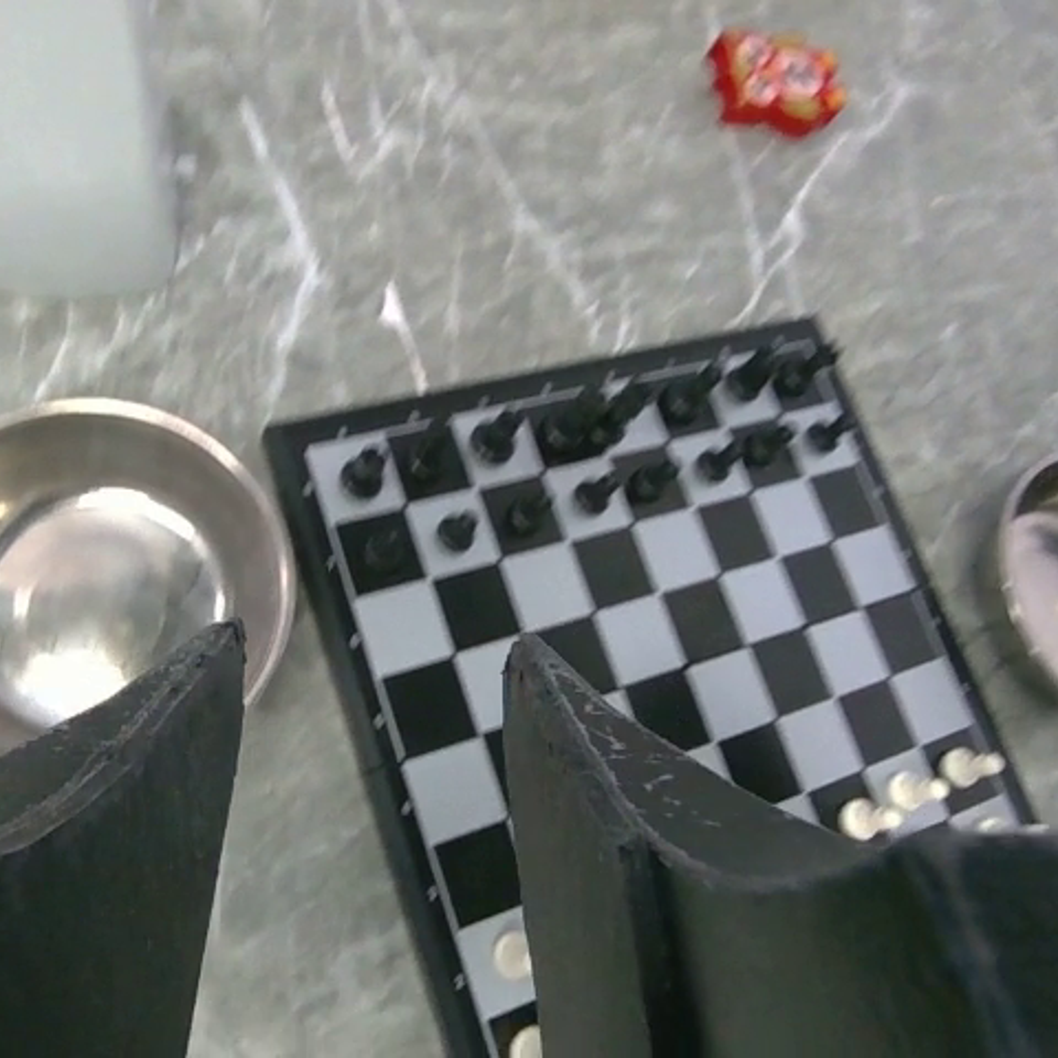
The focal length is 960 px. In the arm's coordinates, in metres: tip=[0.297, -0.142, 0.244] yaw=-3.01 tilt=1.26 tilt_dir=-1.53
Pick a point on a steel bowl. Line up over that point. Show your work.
Steel bowl: at (87, 534)
Going straight down, the gripper lands at: (243, 787)
Error right in the image ≈ -0.067 m
Error up in the image ≈ 0.092 m
Image right, in the arm's axes = (cos(yaw), sin(yaw)) = (cos(-3.01), sin(-3.01)) = (-0.991, -0.131)
Image up, in the arm's axes = (-sin(yaw), cos(yaw)) = (0.131, -0.991)
Move = error right × image right + error up × image up = -0.067 × (-0.991, -0.131) + 0.092 × (0.131, -0.991) = (0.078, -0.082) m
Goal = tip + move = (0.297, -0.142) + (0.078, -0.082) = (0.375, -0.224) m
Distance to move = √(0.078² + (-0.082)²) = 0.113 m
Lined up before the move (within 0.02 m)? 0.113 ≥ 0.02, so no
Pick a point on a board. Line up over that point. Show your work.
Board: at (728, 596)
Going straight down, the gripper lands at: (243, 787)
Error right in the image ≈ 0.199 m
Error up in the image ≈ 0.084 m
Image right, in the arm's axes = (cos(yaw), sin(yaw)) = (cos(-3.01), sin(-3.01)) = (-0.991, -0.131)
Image up, in the arm's axes = (-sin(yaw), cos(yaw)) = (0.131, -0.991)
Move = error right × image right + error up × image up = 0.199 × (-0.991, -0.131) + 0.084 × (0.131, -0.991) = (-0.186, -0.109) m
Goal = tip + move = (0.297, -0.142) + (-0.186, -0.109) = (0.111, -0.251) m
Distance to move = √((-0.186)² + (-0.109)²) = 0.216 m
Lined up before the move (within 0.02 m)? 0.216 ≥ 0.02, so no
